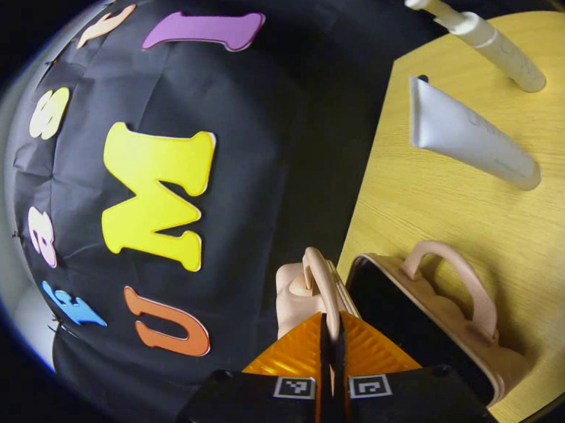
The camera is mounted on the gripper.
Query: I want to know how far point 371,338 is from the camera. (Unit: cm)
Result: Around 9.4 centimeters
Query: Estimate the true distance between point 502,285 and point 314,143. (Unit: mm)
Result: Around 424 millimeters
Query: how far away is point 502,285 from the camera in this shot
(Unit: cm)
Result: Around 13.2 centimeters
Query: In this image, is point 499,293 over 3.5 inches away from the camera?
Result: Yes
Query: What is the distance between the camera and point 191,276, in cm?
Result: Around 50.4 centimeters
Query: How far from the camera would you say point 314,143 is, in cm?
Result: Around 45.1 centimeters
